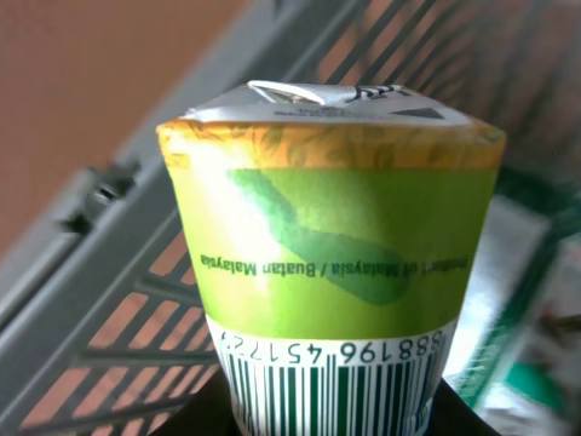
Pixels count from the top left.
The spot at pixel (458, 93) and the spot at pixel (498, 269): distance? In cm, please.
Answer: 14.1 cm
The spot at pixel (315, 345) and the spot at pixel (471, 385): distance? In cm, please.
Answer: 28.3 cm
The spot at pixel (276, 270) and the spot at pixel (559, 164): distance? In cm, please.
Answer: 33.5 cm
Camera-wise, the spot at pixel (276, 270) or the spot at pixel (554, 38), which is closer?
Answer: The spot at pixel (276, 270)
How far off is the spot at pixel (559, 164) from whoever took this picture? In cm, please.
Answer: 30.2 cm
